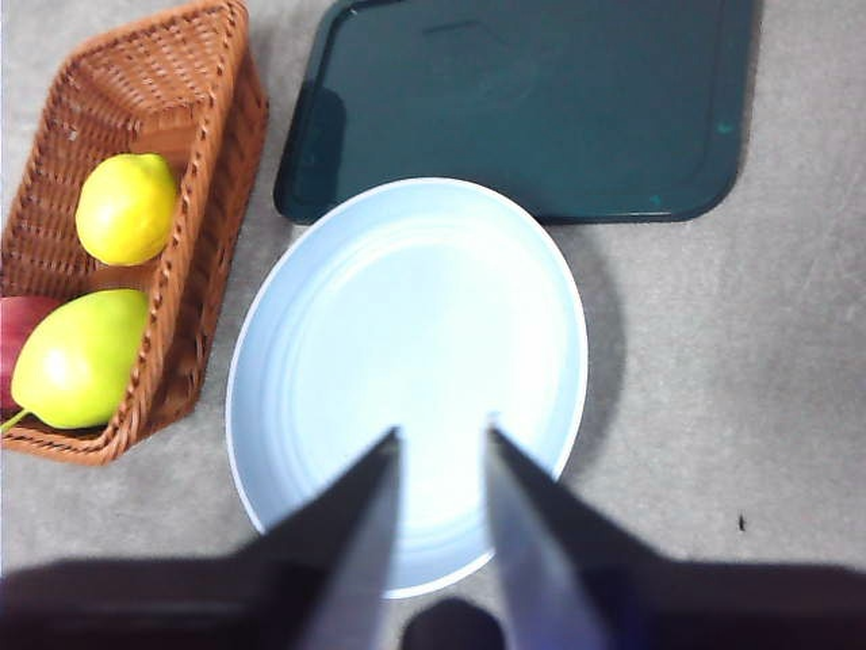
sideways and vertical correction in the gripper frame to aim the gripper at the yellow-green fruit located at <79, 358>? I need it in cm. Go 19.3 cm to the left and 6.2 cm down.
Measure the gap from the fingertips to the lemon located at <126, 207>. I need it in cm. Distance is 33.0 cm.
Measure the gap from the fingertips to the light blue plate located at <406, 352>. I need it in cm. Distance is 19.5 cm.
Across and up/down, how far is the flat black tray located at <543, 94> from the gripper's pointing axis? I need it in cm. To center the flat black tray located at <543, 94> on the tool axis, the gripper moves 5.1 cm to the right and 6.8 cm up.
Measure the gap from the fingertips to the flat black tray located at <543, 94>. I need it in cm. Distance is 25.1 cm.
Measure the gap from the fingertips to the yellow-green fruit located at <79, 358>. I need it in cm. Distance is 27.9 cm.
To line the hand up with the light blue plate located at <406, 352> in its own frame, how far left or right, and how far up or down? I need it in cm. Aligning the claw with the light blue plate located at <406, 352> in the tool frame takes 2.0 cm to the left and 5.7 cm down.
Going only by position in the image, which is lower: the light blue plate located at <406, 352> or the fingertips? In the image, the fingertips appear lower than the light blue plate located at <406, 352>.
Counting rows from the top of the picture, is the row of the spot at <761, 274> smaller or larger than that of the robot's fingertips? The row number is smaller for the spot at <761, 274>.
